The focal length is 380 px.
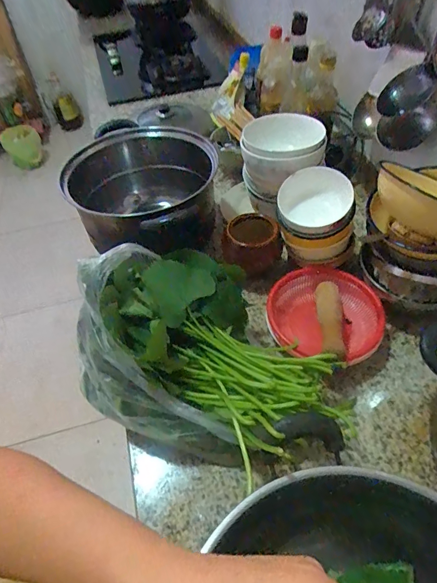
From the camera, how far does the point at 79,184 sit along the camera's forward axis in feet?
2.665

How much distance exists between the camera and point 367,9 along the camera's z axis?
24.50 inches

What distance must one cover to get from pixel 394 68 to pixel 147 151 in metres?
0.479

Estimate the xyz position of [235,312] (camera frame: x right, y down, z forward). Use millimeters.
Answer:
(25, 30, 549)

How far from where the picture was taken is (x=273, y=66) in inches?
34.41

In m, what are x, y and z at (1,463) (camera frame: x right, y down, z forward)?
(-0.159, 0.126, 0.278)

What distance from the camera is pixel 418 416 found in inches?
20.88

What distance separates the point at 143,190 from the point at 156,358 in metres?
0.489

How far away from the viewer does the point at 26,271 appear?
1.998 m

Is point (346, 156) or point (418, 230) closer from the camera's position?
point (418, 230)

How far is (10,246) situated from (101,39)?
1162 mm

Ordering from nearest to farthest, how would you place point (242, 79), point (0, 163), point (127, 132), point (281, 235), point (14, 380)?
point (281, 235)
point (127, 132)
point (242, 79)
point (14, 380)
point (0, 163)

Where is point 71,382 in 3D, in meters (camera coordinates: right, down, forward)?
(-0.644, 0.396, 1.661)

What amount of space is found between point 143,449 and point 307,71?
770 mm

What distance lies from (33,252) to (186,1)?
56.40 inches

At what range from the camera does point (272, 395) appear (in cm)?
45.4

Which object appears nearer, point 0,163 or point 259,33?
point 259,33

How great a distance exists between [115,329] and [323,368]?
0.897 feet

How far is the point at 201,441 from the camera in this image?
1.582ft

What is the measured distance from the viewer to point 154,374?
486mm

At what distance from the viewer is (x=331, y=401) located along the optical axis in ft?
1.806

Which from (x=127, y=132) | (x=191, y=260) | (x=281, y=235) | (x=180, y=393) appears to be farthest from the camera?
(x=127, y=132)

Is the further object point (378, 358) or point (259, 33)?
point (259, 33)
